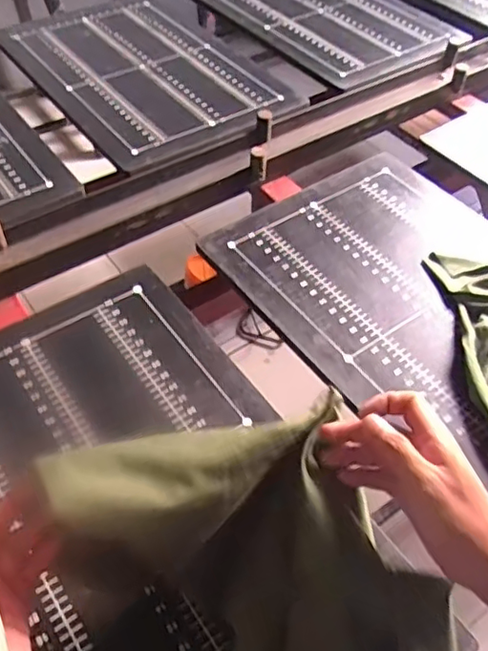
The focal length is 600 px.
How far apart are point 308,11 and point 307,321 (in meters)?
0.88

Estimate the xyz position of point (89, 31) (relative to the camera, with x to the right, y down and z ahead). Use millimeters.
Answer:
(-320, -607, 1227)

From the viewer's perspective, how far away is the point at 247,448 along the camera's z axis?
0.41 metres

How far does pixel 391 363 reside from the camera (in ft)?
2.46

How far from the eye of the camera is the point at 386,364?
2.456ft

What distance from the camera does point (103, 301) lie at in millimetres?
793

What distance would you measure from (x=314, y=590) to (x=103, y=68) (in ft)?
3.43

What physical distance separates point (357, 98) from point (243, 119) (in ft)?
0.73

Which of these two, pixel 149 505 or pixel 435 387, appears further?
pixel 435 387

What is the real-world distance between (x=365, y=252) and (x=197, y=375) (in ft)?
1.04

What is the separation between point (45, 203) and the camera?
0.91 m

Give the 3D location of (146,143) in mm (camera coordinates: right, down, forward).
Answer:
(-163, -305, 1000)

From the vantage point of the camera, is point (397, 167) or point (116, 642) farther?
point (397, 167)

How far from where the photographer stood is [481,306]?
790 millimetres

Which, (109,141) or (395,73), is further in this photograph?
(395,73)

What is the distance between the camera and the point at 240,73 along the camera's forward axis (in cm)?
115.3

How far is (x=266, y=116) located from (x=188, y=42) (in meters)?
0.39

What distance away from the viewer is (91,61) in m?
1.17

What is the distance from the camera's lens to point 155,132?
1.03 meters

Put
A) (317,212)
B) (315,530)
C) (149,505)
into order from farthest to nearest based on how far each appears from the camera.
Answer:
(317,212) > (315,530) > (149,505)

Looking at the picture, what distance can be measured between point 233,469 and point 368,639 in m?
0.15

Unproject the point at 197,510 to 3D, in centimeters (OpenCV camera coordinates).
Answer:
(-3.1, 12.3, 40.5)

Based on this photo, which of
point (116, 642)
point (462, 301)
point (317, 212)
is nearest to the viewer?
point (116, 642)
